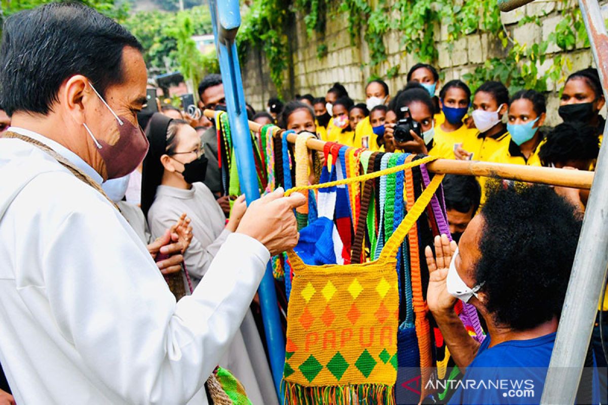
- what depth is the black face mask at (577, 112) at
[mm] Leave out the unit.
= 2699
